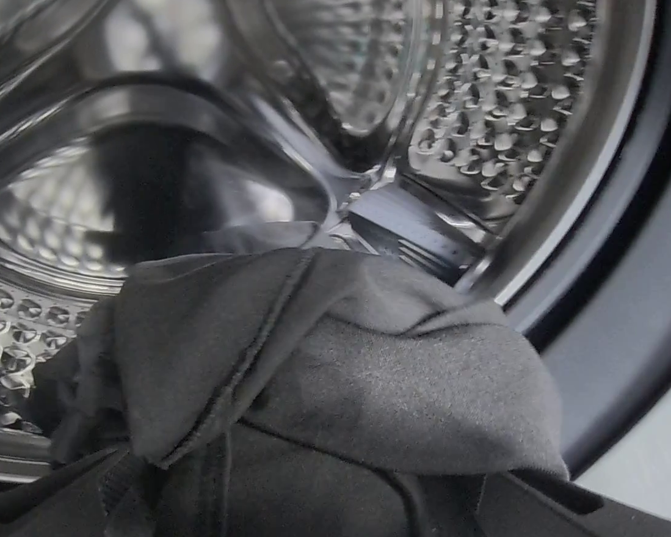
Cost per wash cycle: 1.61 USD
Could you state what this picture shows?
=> The picture shows dark grey fabric in front of the shiny metal interior of what appears to be a washing machine.
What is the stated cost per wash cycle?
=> The stated cost per wash cycle is 1.61 USD.
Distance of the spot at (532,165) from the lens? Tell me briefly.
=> Along the camera's viewing axis, the spot at (532,165) is 9.0 inches out.
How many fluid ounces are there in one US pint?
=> 16 US fluid ounces.
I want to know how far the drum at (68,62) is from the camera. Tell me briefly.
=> Looking through the camera, the drum at (68,62) is about 5.6 inches away.
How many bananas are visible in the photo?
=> There are none.
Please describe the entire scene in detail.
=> The view looks into a shiny metal drum with a textured, dimpled surface and smooth curved shapes at the back. A bunched piece of dark grey fabric with visible seams fills the lower part of the view, with dark gripper parts at the bottom corners. A dark curved rim runs along the right side.
